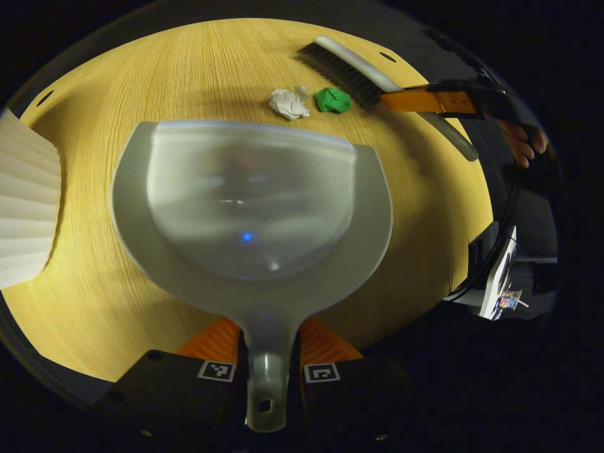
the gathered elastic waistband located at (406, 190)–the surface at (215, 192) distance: not in frame
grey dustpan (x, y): (251, 207)
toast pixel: toast not visible
